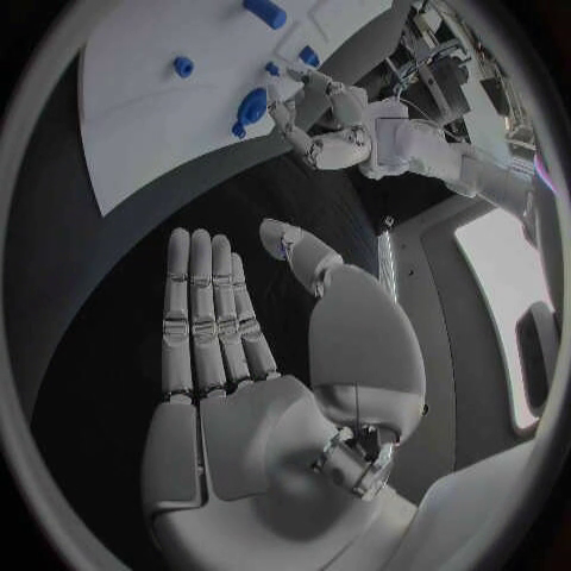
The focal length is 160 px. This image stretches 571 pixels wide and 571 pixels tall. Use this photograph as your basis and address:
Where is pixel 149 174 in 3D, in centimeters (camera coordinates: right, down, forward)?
(-18.0, -12.1, 15.3)

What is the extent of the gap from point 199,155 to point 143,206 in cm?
11.7

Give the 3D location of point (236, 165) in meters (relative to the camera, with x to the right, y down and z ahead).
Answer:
(-0.129, -0.272, 0.398)

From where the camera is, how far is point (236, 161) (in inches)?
14.92

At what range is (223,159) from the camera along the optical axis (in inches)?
12.62

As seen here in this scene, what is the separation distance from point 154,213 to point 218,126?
17.3cm

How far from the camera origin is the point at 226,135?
0.23 m

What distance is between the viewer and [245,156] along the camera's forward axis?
1.315 ft

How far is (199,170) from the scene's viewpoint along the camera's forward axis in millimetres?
273

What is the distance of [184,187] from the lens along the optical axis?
27.2 centimetres

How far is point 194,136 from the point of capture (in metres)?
0.17

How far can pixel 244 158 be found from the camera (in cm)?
40.7

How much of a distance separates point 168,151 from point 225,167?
0.23 meters

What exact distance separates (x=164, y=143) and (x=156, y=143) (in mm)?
16

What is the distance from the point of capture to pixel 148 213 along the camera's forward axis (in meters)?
0.22

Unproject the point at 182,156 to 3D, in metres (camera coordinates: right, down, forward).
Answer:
(-0.150, -0.157, 0.186)
